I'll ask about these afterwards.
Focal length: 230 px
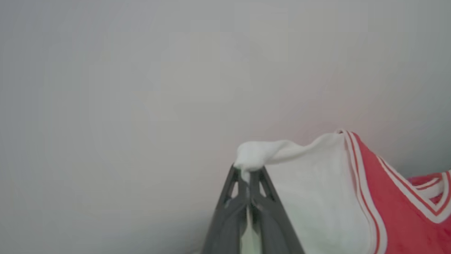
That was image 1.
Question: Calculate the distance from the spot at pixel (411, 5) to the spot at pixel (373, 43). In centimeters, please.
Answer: approx. 5.7 centimeters

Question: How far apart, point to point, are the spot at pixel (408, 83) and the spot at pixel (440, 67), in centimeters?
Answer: approx. 5.0 centimeters

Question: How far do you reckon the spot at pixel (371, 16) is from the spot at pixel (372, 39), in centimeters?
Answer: approx. 2.6 centimeters

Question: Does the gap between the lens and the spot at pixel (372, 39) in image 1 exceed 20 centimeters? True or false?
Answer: true

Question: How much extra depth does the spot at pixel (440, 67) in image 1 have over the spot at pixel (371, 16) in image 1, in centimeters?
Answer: approx. 3.7 centimeters

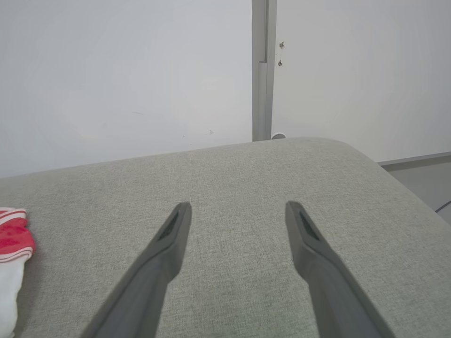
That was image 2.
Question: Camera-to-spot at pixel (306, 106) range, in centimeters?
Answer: approx. 60.7 centimeters

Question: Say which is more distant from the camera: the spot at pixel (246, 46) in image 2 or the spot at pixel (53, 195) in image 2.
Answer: the spot at pixel (246, 46) in image 2

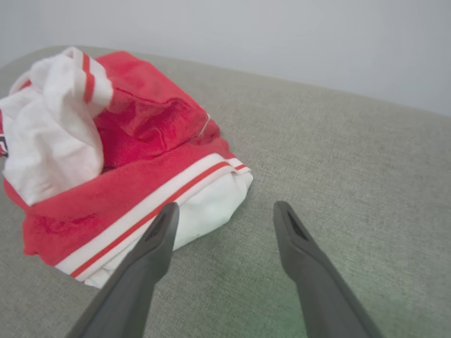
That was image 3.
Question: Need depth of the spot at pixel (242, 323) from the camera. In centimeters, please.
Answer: approx. 14.1 centimeters

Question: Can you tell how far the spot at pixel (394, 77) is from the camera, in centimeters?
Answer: approx. 35.0 centimeters

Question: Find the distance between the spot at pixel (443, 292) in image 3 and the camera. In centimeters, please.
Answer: approx. 13.5 centimeters

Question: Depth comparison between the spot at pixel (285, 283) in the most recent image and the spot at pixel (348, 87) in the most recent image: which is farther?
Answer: the spot at pixel (348, 87) in the most recent image

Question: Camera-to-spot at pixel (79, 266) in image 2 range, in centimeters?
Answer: approx. 20.8 centimeters

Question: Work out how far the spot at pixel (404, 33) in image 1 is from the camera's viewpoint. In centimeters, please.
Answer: approx. 25.4 centimeters

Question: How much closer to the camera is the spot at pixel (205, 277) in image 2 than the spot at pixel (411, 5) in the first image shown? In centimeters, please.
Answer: 4.6 centimeters

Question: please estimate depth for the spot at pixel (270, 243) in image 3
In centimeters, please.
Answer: approx. 16.6 centimeters

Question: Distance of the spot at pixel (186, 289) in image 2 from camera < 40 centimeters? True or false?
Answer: true

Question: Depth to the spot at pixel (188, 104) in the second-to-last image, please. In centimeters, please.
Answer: approx. 49.4 centimeters

